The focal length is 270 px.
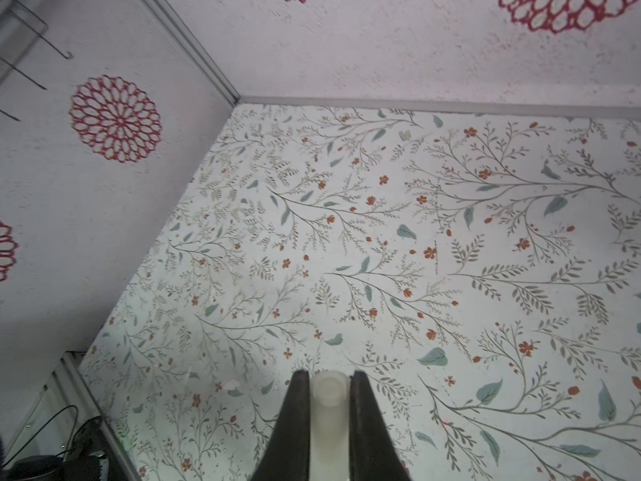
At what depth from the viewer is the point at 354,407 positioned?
0.076 metres

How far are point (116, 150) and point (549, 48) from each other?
32.38 inches

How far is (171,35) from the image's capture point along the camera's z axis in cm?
64.4

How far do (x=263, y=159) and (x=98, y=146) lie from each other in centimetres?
35.9

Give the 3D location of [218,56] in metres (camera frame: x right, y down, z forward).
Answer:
(-0.256, -0.435, 0.679)

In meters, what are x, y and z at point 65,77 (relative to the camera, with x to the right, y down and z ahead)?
(-0.492, -0.296, 0.533)

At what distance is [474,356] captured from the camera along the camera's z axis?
303 mm

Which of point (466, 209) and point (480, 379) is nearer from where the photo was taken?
point (480, 379)

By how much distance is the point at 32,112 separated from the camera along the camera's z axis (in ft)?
1.683

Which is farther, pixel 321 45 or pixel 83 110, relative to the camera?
pixel 83 110

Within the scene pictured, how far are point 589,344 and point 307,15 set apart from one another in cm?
58.7

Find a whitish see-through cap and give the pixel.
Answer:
(328, 400)

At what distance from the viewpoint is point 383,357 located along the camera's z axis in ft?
1.134

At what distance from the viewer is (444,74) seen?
0.434 m

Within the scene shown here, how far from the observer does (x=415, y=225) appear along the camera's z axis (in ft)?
1.281

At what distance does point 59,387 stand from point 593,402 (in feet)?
3.020

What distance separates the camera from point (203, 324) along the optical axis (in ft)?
1.648

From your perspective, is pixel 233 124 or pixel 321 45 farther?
pixel 233 124
